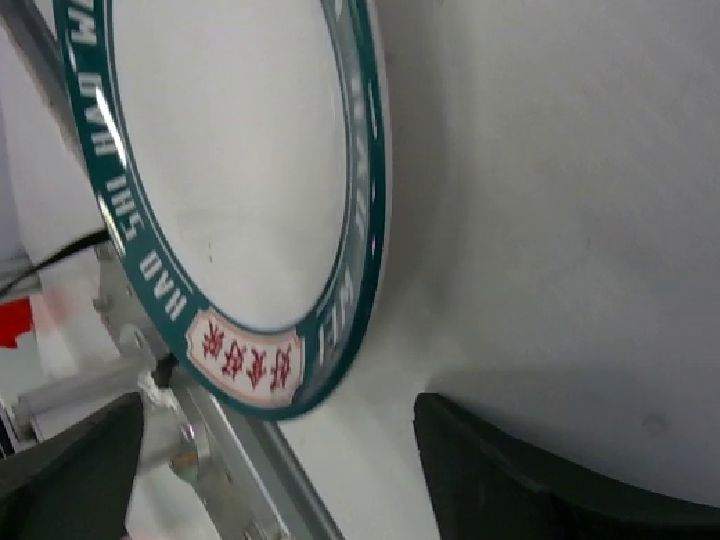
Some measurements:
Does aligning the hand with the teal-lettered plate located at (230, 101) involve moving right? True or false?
false
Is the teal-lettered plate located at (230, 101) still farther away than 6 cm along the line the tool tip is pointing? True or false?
true
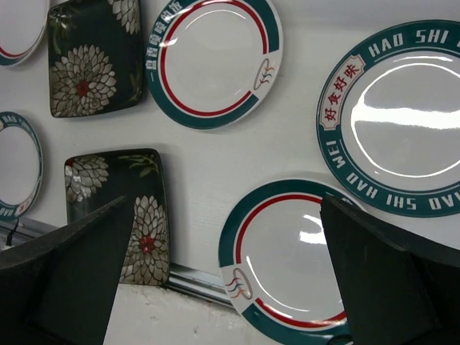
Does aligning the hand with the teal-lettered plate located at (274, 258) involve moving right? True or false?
true
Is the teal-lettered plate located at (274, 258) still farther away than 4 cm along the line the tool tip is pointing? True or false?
true
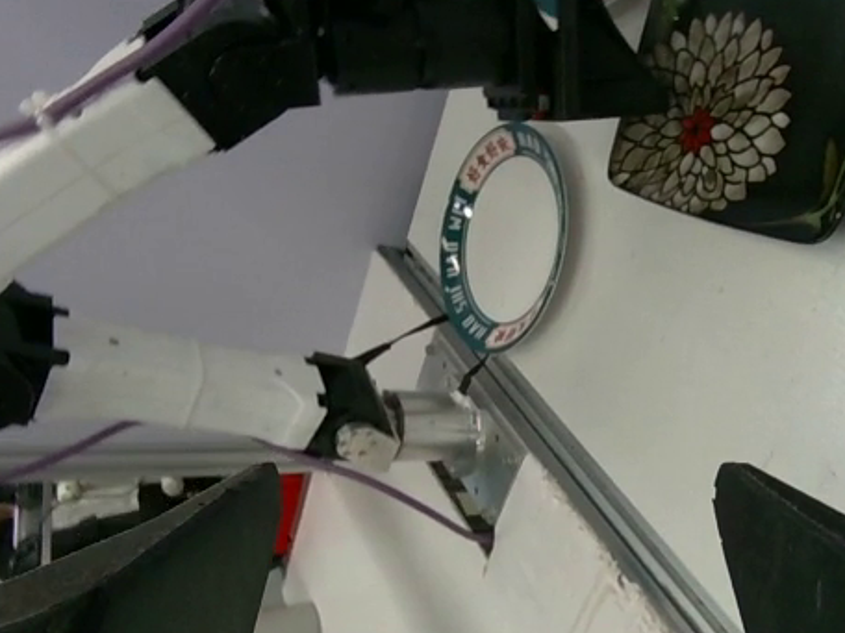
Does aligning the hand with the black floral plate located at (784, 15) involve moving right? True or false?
true
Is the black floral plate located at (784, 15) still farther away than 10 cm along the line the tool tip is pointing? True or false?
true
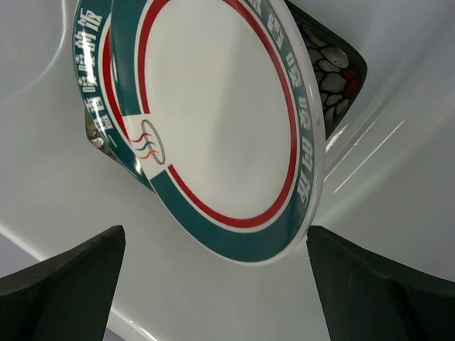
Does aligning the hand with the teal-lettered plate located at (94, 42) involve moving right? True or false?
false
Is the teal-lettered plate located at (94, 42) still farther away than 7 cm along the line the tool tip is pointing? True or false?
true
